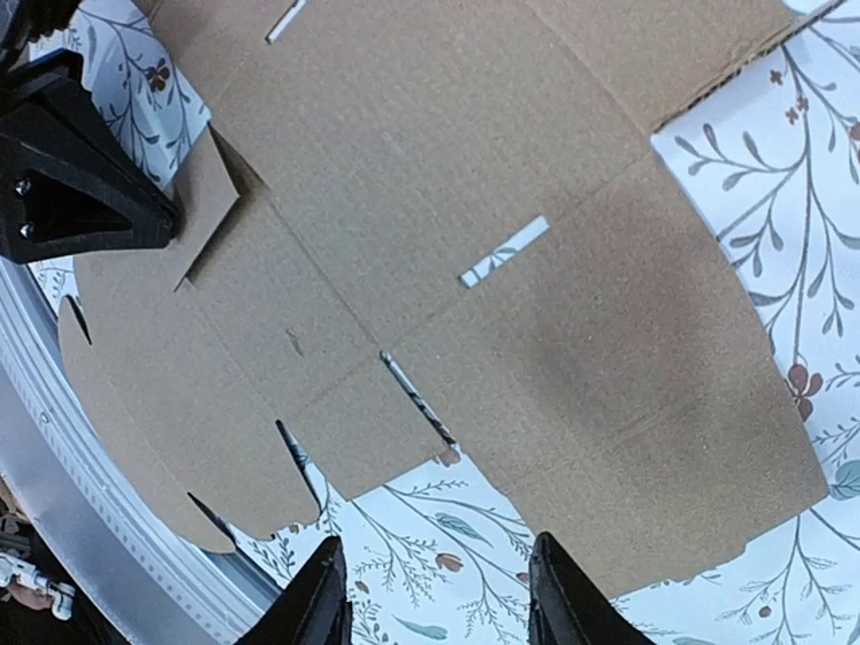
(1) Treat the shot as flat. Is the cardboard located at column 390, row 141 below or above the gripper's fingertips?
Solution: In the shot, the cardboard located at column 390, row 141 is above the gripper's fingertips.
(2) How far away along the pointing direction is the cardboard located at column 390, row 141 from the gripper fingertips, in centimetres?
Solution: 7.4 centimetres in the pointing direction.
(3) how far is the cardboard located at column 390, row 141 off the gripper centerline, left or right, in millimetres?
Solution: Roughly 13 millimetres to the left.
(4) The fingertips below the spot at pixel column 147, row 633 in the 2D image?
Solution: No.
